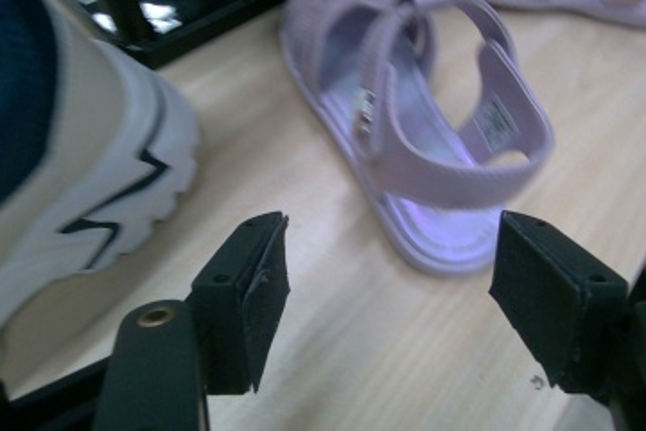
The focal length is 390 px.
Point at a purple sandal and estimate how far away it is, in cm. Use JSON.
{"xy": [440, 135], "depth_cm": 19.3}
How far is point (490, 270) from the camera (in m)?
0.168
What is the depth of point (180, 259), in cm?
15.6
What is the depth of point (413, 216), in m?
0.169
